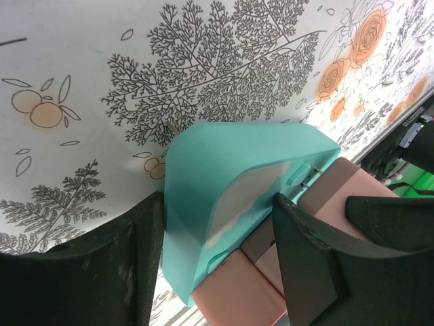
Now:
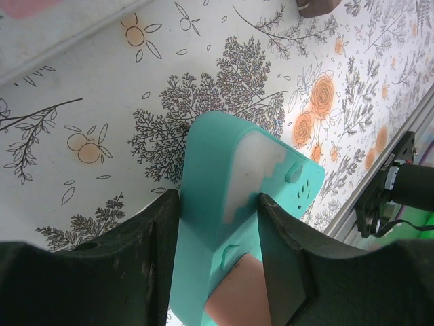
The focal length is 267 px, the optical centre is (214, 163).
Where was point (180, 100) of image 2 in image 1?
[178, 42]
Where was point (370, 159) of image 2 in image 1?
[395, 114]
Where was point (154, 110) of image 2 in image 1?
[140, 56]
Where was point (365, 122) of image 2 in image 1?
[406, 71]
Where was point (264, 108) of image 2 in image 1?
[290, 53]
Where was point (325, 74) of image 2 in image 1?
[382, 6]
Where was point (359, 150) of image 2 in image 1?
[387, 104]
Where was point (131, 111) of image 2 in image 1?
[104, 57]
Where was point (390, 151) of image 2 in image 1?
[420, 104]
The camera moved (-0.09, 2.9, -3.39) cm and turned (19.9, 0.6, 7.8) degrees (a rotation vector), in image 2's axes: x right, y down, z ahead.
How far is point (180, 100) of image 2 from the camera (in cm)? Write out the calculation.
In image 1: (178, 42)
Lens distortion: small
With the camera's turn undone = (178, 42) rotated by (-19.9, -0.6, -7.8) degrees = (170, 147)
Parallax in y = 147 - 100 = 47 px
Pixels from centre = 147 - 163 = -16 px
Depth = (focal length · move down - pixels from centre · move ahead) / parallax = (267 · 2.9 - (-16) · (-3.39)) / 47 = (774.3 - 54.24) / 47 = 720.06 / 47 = 15.3 cm
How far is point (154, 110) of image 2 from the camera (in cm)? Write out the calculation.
In image 1: (140, 56)
Lens distortion: small
With the camera's turn undone = (140, 56) rotated by (-19.9, -0.6, -7.8) degrees = (135, 164)
Parallax in y = 164 - 110 = 54 px
Pixels from centre = 164 - 163 = 1 px
Depth = (focal length · move down - pixels from centre · move ahead) / parallax = (267 · 2.9 - 1 · (-3.39)) / 54 = (774.3 - (-3.39)) / 54 = 777.69 / 54 = 14.4 cm
